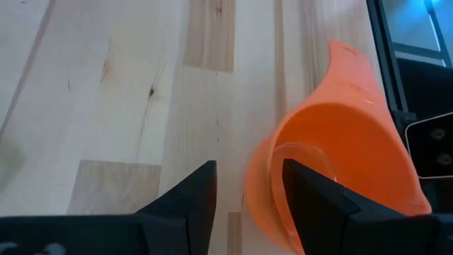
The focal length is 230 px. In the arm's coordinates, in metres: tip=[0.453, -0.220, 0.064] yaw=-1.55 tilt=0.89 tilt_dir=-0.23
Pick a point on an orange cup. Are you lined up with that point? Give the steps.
Orange cup: pixel (330, 134)
Spot straight below the gripper: (221, 194)
Gap right in the image ≈ 0.063 m
Gap up in the image ≈ 0.033 m
Image right, in the arm's axes = (cos(yaw), sin(yaw)) = (cos(-1.55), sin(-1.55)) = (0.021, -1.000)
Image up, in the arm's axes = (-sin(yaw), cos(yaw)) = (1.000, 0.021)
Move = gap right · image right + gap up · image up = 0.063 · (0.021, -1.000) + 0.033 · (1.000, 0.021) = (0.034, -0.062) m
New position = tip + move = (0.453, -0.220) + (0.034, -0.062) = (0.487, -0.282) m
Length of the move = √(0.034² + (-0.062)²) = 0.071 m
Lined up (within 0.02 m)? 0.071 ≥ 0.02, so no
